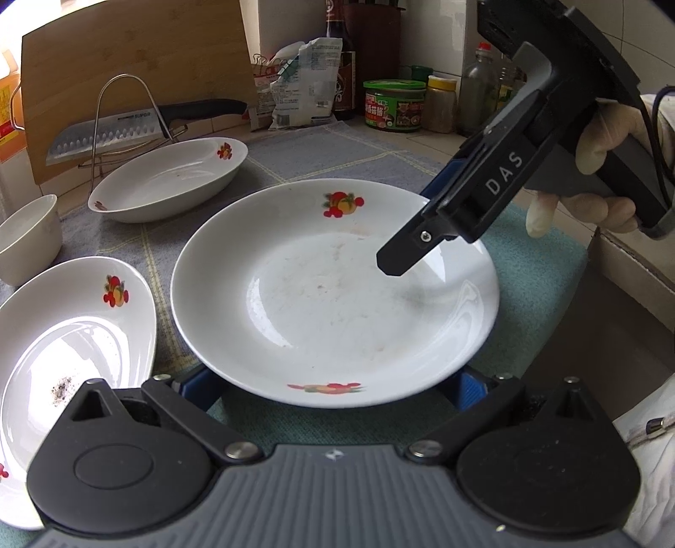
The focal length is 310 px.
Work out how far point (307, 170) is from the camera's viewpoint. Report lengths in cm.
32.9 cm.

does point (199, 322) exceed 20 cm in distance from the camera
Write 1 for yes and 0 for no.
0

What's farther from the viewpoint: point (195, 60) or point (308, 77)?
Point (308, 77).

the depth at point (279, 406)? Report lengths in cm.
13.7 cm.

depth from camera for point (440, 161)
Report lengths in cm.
36.7 cm.

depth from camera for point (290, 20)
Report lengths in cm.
42.5 cm.

